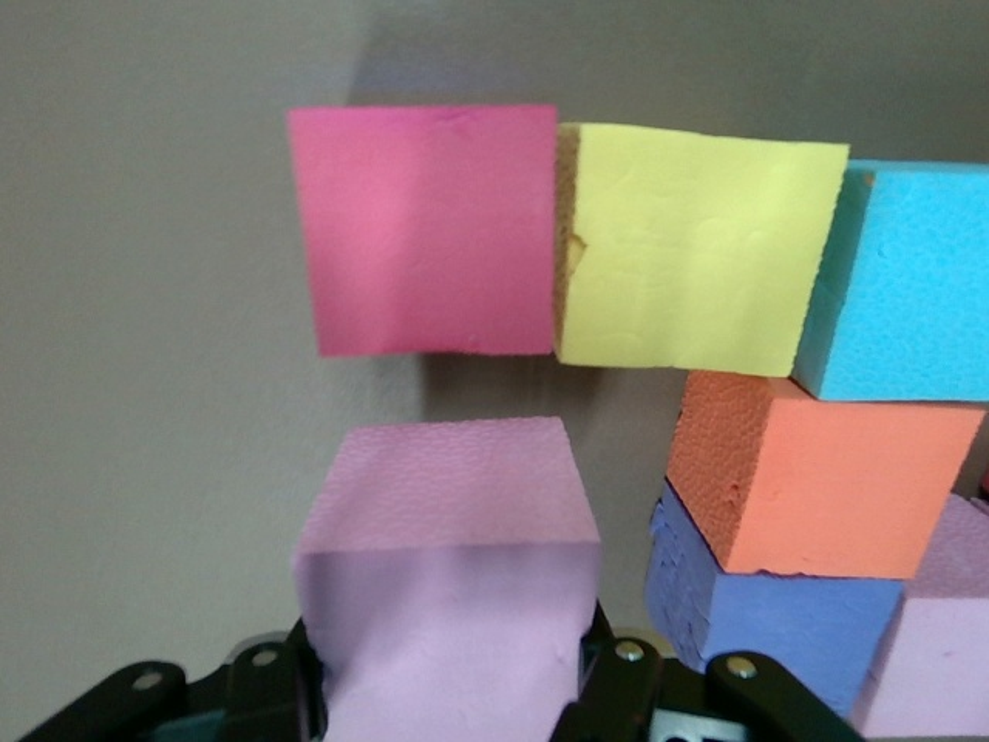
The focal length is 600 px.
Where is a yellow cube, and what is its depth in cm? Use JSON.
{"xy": [696, 249], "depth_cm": 14.2}
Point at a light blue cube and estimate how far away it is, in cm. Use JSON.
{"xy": [906, 280], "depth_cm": 14.3}
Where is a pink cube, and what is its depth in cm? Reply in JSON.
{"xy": [448, 580], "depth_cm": 11.6}
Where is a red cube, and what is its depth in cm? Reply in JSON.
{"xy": [427, 229], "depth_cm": 13.8}
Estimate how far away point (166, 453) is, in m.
0.227
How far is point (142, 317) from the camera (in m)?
0.206
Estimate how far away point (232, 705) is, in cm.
9.7
